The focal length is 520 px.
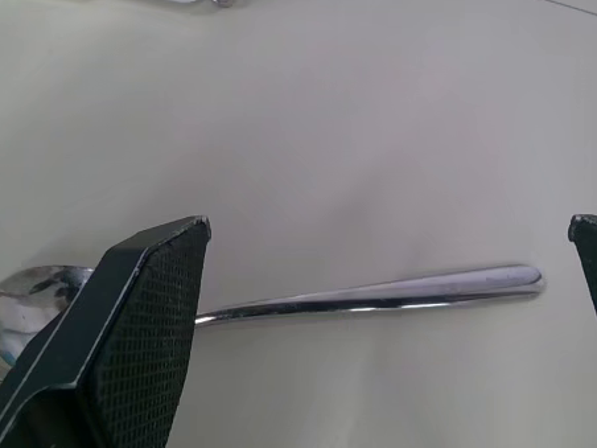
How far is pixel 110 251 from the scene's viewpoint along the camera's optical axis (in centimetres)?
7.7

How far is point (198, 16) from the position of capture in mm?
265

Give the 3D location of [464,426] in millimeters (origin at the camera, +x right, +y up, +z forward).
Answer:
(48, -59, 151)

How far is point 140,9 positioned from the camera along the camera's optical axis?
0.883 ft

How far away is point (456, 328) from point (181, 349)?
108 mm

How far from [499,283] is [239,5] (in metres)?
0.193

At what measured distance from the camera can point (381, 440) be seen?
150mm

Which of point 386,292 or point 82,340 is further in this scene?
point 386,292

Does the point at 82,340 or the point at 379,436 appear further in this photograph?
the point at 379,436

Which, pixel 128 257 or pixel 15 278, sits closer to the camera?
pixel 128 257

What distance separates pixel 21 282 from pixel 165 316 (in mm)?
120

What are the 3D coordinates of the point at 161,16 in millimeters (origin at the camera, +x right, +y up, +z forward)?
(-71, 108, 265)

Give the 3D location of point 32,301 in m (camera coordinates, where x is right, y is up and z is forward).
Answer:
(-0.087, -0.025, 0.171)

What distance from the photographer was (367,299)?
0.571 ft

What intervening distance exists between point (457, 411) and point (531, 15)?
8.43 inches

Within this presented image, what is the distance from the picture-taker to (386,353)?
16.4cm

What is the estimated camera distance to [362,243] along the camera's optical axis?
0.186m

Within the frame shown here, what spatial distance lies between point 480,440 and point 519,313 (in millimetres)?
44

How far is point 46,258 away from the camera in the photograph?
0.184 m

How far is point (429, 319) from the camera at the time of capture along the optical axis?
17.0 centimetres

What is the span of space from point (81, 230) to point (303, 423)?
0.105 meters
